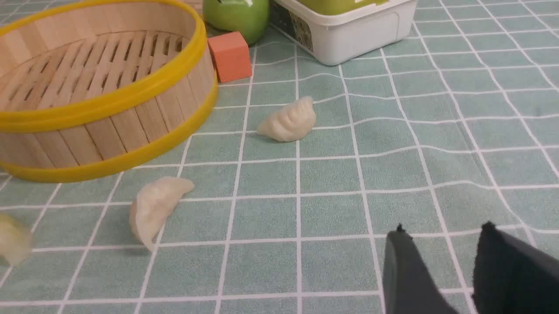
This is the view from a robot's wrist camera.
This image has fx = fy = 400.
**Which one's nearer, the spot at pixel (53, 231) or the spot at pixel (150, 159)? Answer in a sentence.**
Of the spot at pixel (53, 231) and the spot at pixel (150, 159), the camera is closer to the spot at pixel (53, 231).

**Where along the depth axis is the spot at pixel (284, 206), counting from the camera in mm? Answer in a sentence.**
The estimated depth of the spot at pixel (284, 206) from the camera is 286mm.

**How far into the scene is the spot at pixel (432, 26), counting from the camera in mm? Answer in a sentence.**
In camera coordinates, the spot at pixel (432, 26) has a depth of 477mm.

**Tell me how far it is between the spot at pixel (273, 175) and the spot at pixel (134, 106). Report lengths in mm. Answer in a sentence.**
Measured in 3D, the distance from the spot at pixel (273, 175) to the spot at pixel (134, 106) is 119mm.

